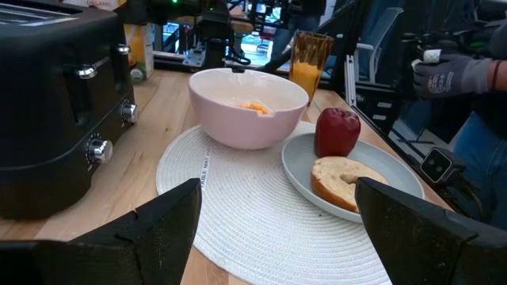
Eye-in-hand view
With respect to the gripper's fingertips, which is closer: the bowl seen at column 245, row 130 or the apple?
the bowl
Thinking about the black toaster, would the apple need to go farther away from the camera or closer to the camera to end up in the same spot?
closer
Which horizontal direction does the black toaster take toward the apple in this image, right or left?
right
